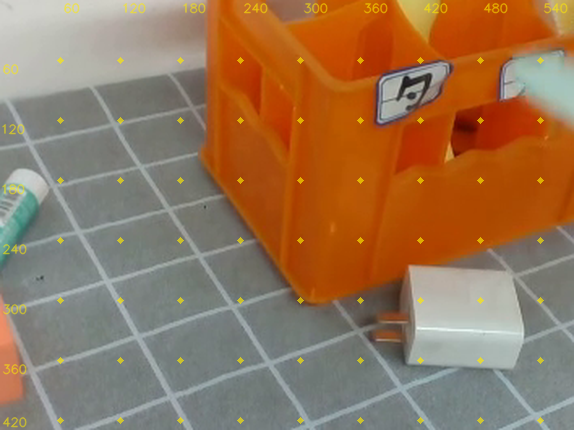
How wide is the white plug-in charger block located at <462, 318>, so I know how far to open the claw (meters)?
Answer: Side to side, the width of the white plug-in charger block located at <462, 318> is about 0.070 metres.
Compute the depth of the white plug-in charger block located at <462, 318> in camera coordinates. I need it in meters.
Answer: The estimated depth of the white plug-in charger block located at <462, 318> from the camera is 0.465 metres.
